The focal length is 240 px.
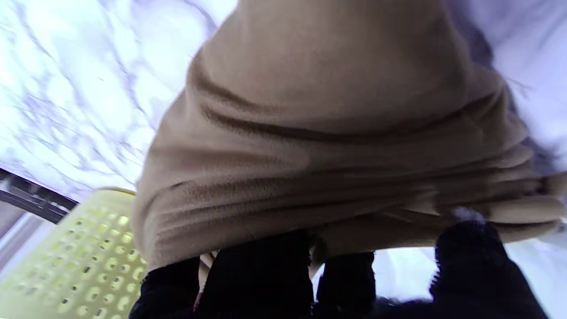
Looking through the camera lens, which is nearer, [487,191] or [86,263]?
[487,191]

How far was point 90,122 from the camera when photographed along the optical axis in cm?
24.6

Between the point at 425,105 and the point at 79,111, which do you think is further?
the point at 79,111

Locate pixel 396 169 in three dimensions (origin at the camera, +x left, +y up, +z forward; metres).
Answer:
(-0.056, -0.003, 0.113)

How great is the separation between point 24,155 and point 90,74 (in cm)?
27.3

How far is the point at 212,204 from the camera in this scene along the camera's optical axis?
95 millimetres

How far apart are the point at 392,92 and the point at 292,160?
0.164 feet

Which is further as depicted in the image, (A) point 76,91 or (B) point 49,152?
(B) point 49,152

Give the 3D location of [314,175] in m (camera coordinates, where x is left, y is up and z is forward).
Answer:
(-0.017, -0.006, 0.105)

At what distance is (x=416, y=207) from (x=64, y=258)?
0.371m

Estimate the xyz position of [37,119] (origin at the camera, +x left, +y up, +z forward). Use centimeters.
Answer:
(26.4, 4.8, 26.3)

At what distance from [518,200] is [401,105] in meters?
0.097

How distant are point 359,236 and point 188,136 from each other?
95mm

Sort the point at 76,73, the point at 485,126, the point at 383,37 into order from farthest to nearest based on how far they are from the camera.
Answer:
the point at 76,73 > the point at 485,126 > the point at 383,37

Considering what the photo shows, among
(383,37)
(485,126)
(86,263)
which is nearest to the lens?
(383,37)

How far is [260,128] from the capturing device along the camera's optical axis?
103 millimetres

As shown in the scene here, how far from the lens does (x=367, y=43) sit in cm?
9.2

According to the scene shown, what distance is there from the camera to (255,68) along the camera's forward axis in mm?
99

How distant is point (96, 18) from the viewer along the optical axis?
0.154 metres

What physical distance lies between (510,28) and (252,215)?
14.6cm

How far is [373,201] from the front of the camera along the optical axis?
0.377 ft

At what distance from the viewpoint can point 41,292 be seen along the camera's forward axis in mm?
255

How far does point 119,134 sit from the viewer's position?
251 mm
